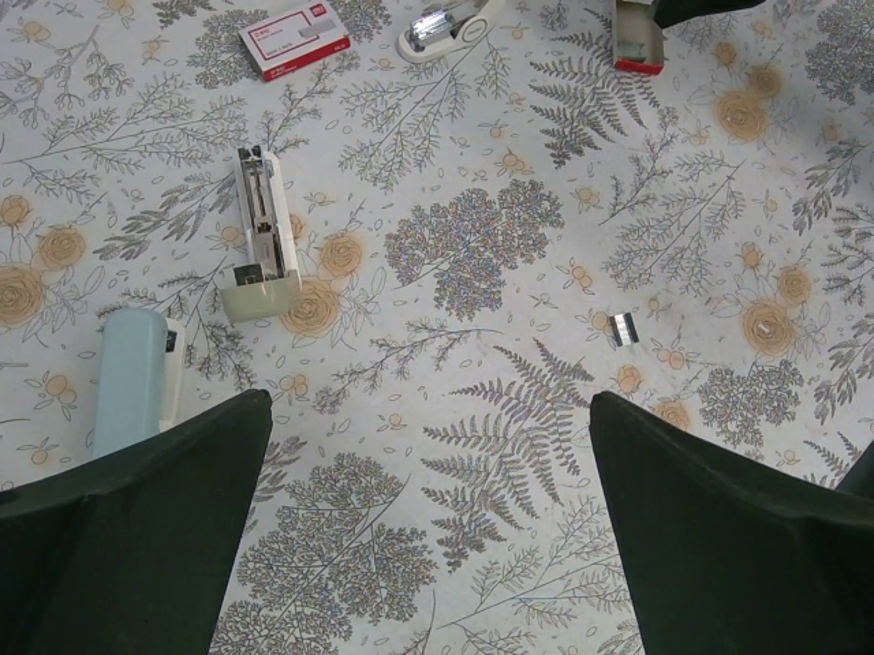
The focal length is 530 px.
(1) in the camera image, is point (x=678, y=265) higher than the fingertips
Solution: yes
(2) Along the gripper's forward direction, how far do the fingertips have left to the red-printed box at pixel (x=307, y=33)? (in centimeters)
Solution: 32.2cm
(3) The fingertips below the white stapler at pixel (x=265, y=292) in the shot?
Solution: yes
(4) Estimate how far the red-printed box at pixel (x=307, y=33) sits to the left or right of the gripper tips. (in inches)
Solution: left by 3.5in
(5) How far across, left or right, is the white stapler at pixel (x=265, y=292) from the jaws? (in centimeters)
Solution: left by 9.3cm
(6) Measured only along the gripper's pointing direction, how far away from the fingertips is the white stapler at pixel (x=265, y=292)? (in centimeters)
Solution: 12.5cm
